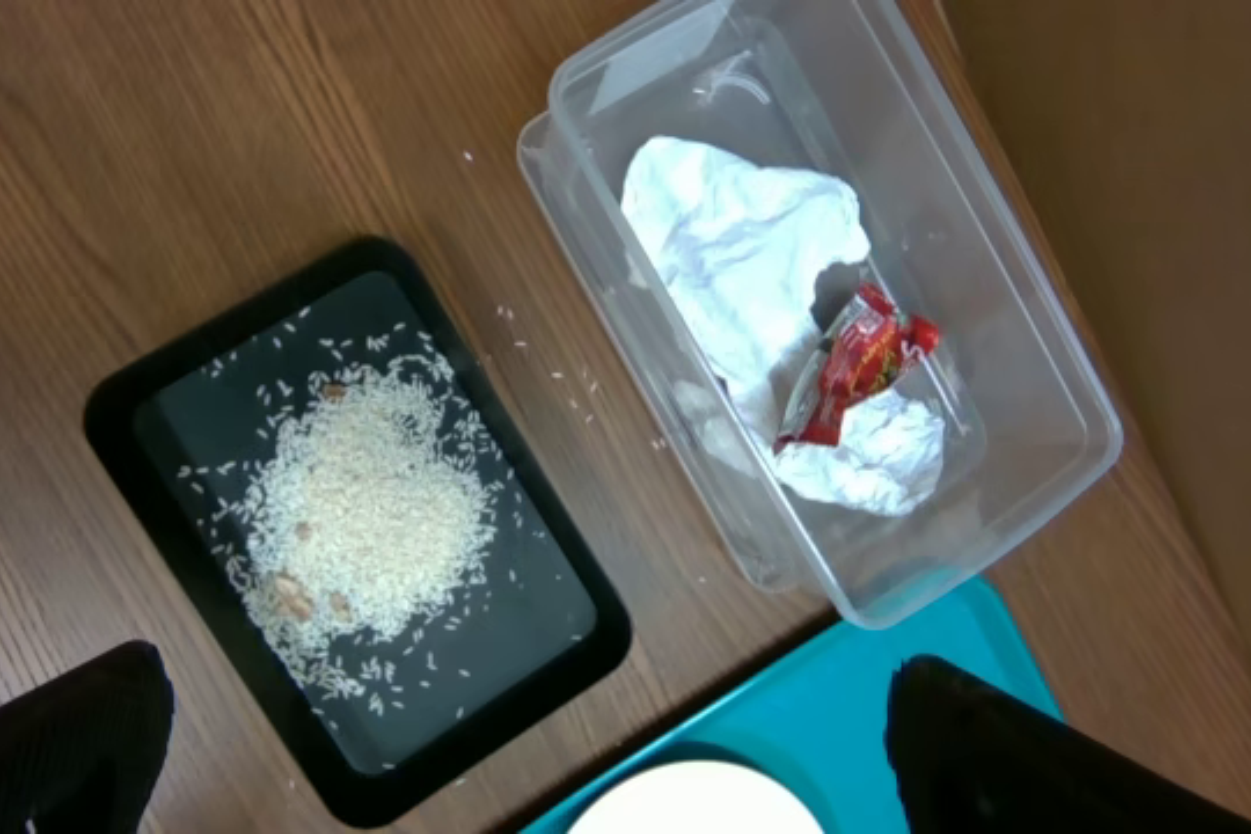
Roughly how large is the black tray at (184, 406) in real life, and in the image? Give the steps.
True size ≈ 28.7 cm
Edges: (227, 314), (502, 743)
Apparent size = sqrt((502 - 227)^2 + (743 - 314)^2) = 510 px
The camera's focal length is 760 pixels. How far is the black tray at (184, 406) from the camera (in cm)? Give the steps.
Depth = focal length * true size / apparent size = 760 * 28.7 / 510 = 42.8 cm
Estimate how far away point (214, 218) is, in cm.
41.8
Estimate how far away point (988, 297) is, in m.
0.419
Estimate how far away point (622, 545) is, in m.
0.452
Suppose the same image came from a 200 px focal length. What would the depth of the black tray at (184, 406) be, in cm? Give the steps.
Depth = focal length * true size / apparent size = 200 * 28.7 / 510 = 11.3 cm
